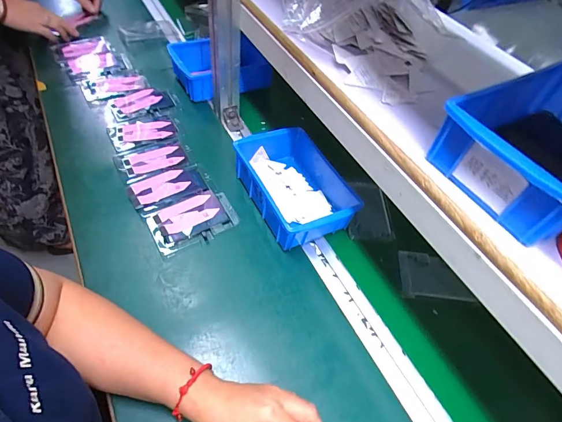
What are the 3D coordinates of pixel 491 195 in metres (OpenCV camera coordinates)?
(0.181, -0.013, 0.300)

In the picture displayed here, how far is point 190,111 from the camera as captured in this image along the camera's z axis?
0.702m

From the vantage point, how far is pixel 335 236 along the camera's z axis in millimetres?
560

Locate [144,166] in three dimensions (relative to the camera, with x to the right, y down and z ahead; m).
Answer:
(-0.233, -0.077, 0.597)

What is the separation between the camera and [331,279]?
1.695ft

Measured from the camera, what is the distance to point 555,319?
26.2 centimetres

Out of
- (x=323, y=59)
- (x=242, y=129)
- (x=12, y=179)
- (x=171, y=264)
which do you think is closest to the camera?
(x=323, y=59)

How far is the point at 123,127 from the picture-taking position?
0.654 meters

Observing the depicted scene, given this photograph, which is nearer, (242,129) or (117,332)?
(117,332)

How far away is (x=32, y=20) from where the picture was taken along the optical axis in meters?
0.756

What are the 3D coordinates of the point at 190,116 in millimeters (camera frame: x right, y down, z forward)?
(-180, -188, 695)

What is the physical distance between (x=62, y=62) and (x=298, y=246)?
2.162 ft

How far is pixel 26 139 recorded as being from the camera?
3.160 feet

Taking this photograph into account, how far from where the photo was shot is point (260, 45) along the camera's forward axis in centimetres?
52.6

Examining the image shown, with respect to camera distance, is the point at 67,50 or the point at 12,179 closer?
the point at 67,50

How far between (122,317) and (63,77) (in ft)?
1.986

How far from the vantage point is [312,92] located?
0.446 meters

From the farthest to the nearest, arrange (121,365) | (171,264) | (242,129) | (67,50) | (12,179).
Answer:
(12,179) → (67,50) → (242,129) → (171,264) → (121,365)

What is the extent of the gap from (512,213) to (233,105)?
0.526 metres

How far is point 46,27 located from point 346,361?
2.946ft

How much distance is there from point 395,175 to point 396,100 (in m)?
0.099

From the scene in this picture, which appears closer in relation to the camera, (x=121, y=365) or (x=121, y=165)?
(x=121, y=365)

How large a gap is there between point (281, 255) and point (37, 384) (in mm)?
332
